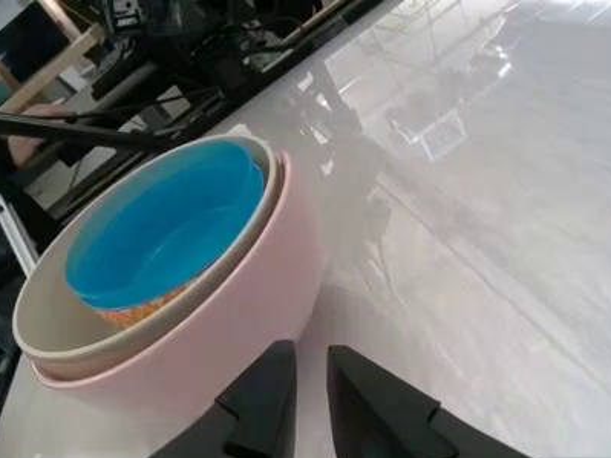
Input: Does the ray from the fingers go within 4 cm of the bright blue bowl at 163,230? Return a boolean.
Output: false
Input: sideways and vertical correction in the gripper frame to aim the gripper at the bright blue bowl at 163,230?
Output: 8.2 cm left, then 3.3 cm down
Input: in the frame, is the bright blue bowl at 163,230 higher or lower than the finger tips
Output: higher
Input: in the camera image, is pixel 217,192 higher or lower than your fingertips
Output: higher
